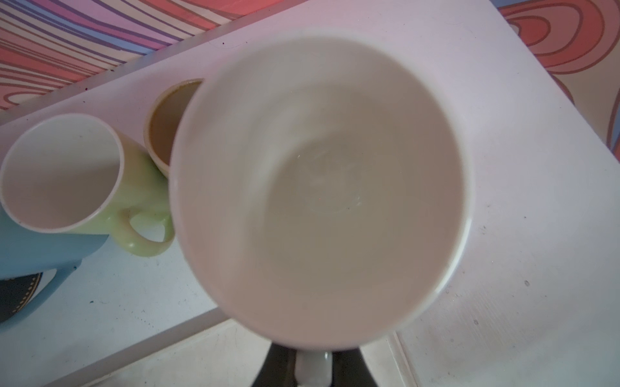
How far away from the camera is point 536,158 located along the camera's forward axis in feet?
0.94

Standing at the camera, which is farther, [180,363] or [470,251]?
[470,251]

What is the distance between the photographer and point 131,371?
21.4cm

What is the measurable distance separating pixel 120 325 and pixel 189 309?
0.228 feet

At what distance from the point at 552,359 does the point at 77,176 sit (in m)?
0.49

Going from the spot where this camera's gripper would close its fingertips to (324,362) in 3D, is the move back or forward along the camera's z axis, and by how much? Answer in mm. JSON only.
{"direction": "back", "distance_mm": 33}

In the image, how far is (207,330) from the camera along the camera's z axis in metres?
0.22

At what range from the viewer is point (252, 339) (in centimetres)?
22.5

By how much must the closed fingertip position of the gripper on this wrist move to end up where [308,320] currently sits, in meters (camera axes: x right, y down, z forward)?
(0.000, -0.013, -0.027)

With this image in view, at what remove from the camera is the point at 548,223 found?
0.27 metres

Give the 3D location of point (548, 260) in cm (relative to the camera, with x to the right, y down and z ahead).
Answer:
(28.2, 7.8, 25.8)

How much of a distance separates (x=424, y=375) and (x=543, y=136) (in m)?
0.32

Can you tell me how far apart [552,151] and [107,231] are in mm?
495

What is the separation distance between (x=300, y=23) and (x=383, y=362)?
417 millimetres

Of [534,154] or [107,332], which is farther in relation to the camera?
[534,154]

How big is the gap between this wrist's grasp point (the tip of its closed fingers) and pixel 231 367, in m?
0.19

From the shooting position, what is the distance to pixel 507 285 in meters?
0.25

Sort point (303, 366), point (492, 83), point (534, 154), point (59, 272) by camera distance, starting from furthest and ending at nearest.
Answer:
point (492, 83)
point (534, 154)
point (59, 272)
point (303, 366)

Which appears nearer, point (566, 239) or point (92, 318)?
point (92, 318)

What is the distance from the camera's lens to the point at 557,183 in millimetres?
279

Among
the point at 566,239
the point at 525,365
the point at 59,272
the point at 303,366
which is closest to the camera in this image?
the point at 303,366

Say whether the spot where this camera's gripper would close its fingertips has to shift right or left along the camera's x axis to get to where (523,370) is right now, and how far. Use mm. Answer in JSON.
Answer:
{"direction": "right", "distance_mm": 228}

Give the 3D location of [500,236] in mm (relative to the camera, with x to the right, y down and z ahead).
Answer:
(227, 53, 261)

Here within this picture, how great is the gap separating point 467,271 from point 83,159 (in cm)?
39.1

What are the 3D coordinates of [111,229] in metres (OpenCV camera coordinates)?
(-0.144, 0.027, 0.156)

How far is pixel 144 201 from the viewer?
176 mm

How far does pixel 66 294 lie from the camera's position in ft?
0.75
